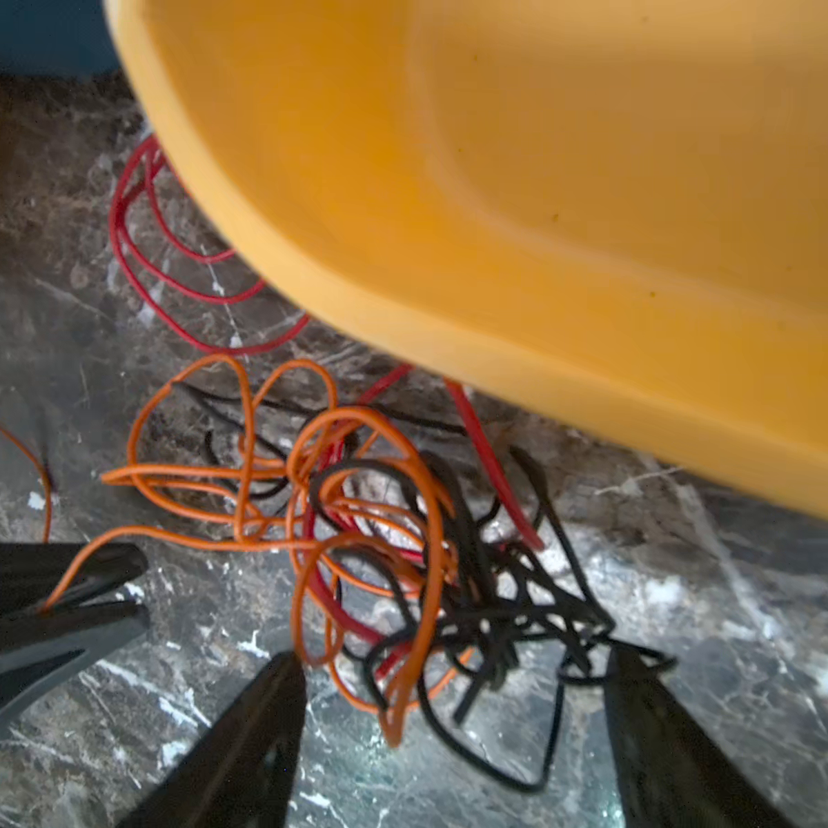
the glossy yellow tray located at (742,228) target offset from the gripper tips (inches; count right and down and forward as positive) ... (2.3, -3.0, 1.3)
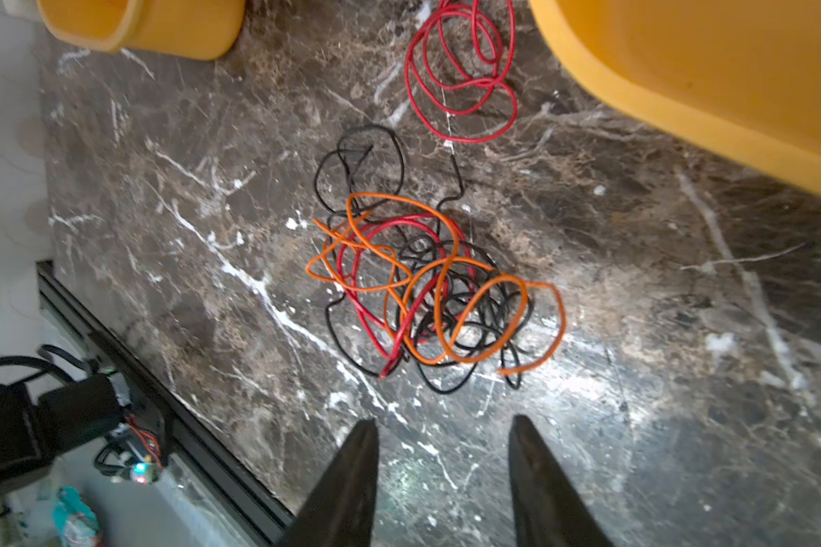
the yellow tray located at (764,37) target offset from the gripper tips (inches; use signs: + is right and down and forward) ... (4.1, -3.5, 2.5)
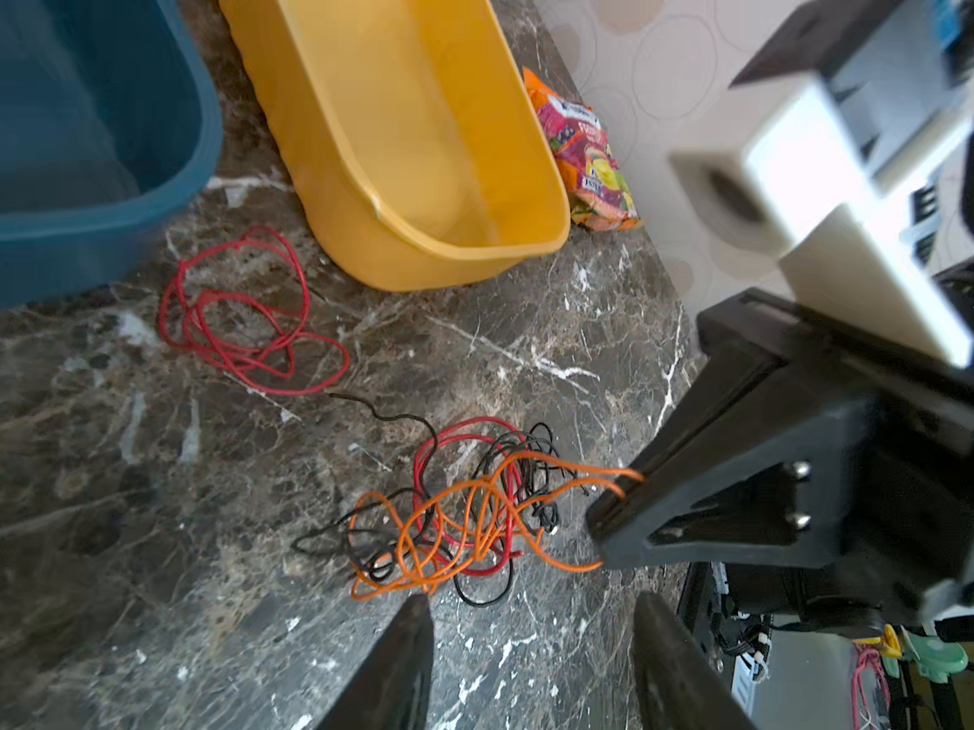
the candy bag located at (599,192) target offset from the gripper tips (inches; positive means right and down and forward) ... (2.8, -2.1, 15.0)
